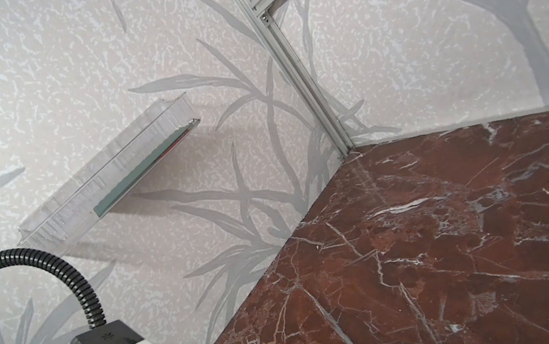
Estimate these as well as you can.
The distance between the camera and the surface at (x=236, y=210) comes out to 733 millimeters.
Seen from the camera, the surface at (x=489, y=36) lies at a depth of 591 millimeters.
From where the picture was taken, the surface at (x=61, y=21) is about 551 millimeters away.
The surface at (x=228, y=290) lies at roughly 706 millimeters from the camera.
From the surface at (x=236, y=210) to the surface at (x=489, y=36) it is 514 millimeters.
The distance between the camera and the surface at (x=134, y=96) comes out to 618 millimeters.
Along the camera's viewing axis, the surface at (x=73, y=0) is 566 millimeters out.
